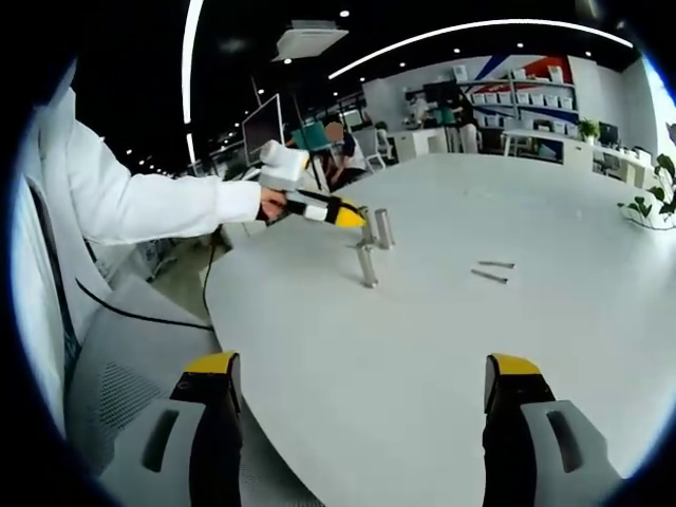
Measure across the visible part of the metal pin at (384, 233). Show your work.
Physical size ≈ 6.6 cm
Edge pixels: (379, 209), (388, 249)
Apparent size = √((388 - 379)² + (249 - 209)²) = 41 px
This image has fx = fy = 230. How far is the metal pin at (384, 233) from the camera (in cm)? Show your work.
Depth = focal length · physical size / apparent size = 230 · 6.6 / 41 = 37.0 cm
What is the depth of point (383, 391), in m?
0.170
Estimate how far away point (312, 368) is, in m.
0.209
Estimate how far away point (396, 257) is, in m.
0.337
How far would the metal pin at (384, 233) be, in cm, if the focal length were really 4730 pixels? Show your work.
Depth = focal length · physical size / apparent size = 4730 · 6.6 / 41 = 761.4 cm
